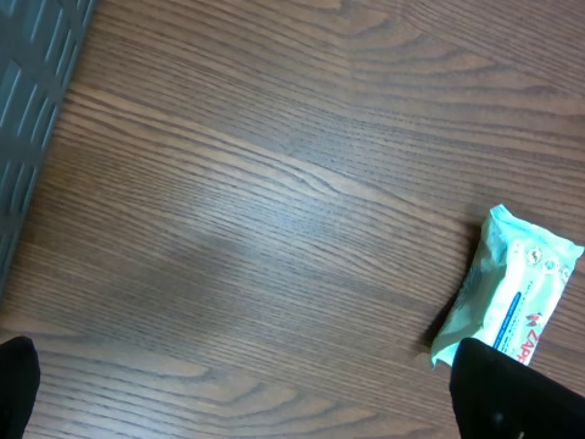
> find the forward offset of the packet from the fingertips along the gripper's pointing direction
The approach depth from the fingertips to the packet is about 16.1cm.
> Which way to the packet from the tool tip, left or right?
The packet is positioned to the gripper's right.
